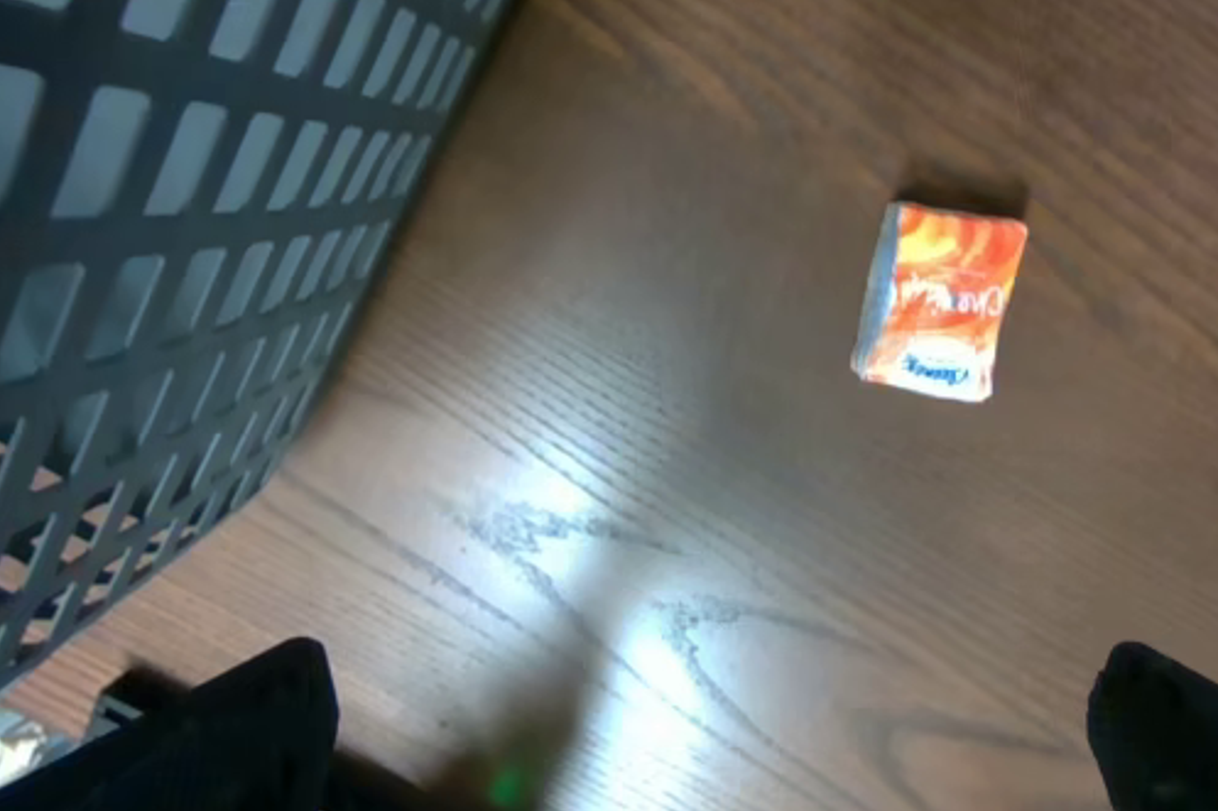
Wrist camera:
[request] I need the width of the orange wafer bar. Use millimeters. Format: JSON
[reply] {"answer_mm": 56}
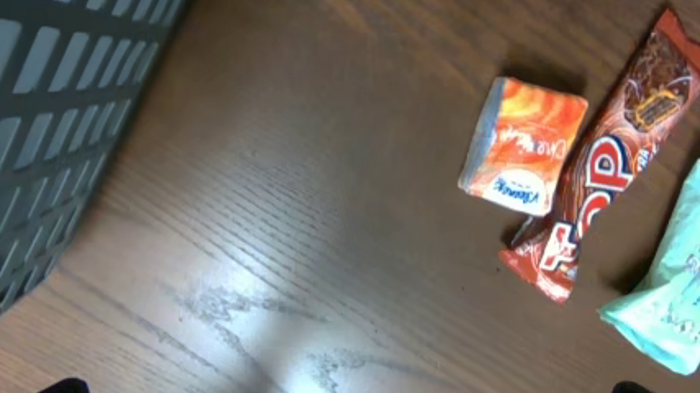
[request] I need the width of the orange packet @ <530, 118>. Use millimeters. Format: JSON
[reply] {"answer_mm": 56}
